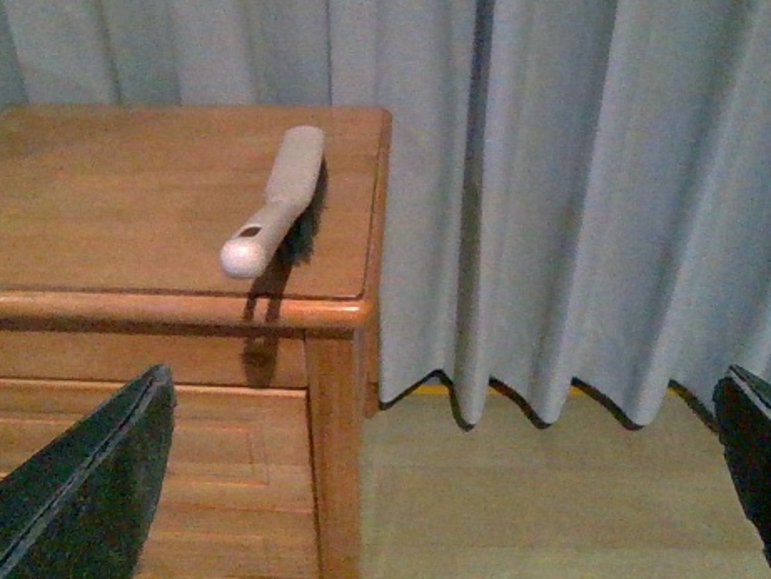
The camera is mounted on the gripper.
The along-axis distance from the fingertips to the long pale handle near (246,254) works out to 241 mm.
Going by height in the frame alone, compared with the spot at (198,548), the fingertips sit higher.
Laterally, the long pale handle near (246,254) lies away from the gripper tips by 86 mm left.
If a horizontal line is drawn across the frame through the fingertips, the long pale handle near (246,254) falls above it.
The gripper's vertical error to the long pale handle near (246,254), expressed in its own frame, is 122 mm down.
